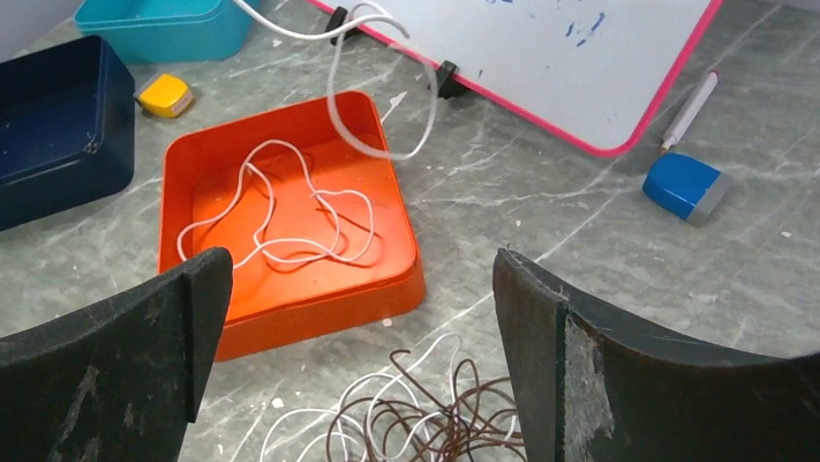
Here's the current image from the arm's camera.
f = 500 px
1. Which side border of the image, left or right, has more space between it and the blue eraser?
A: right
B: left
B
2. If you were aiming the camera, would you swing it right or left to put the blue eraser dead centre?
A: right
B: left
A
